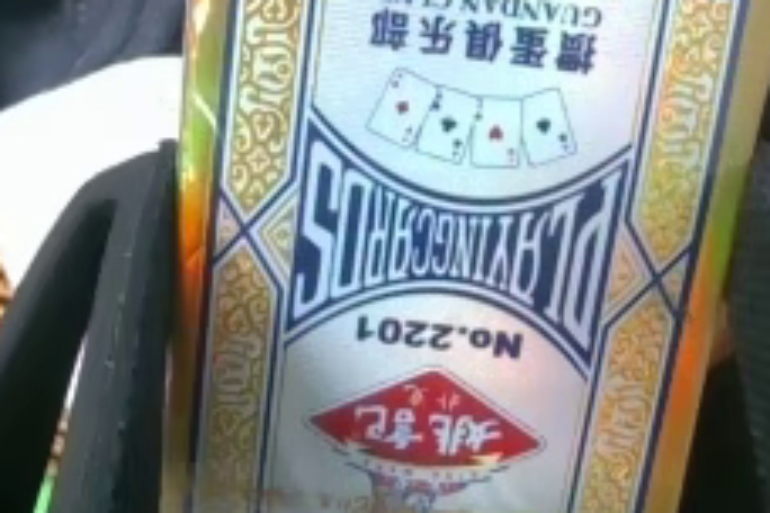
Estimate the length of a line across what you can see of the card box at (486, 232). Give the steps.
Actual size ≈ 6.3 cm
Edge pixels: (179, 198), (726, 259)
Apparent size = √((726 - 179)² + (259 - 198)²) = 550 px
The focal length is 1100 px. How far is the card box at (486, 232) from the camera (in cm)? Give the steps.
Distance = focal length · actual size / apparent size = 1100 · 6.3 / 550 = 12.6 cm
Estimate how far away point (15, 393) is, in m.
0.102
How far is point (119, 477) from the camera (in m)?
0.094
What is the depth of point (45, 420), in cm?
10.5
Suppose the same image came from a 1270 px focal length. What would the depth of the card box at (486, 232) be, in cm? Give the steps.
Distance = focal length · actual size / apparent size = 1270 · 6.3 / 550 = 14.5 cm
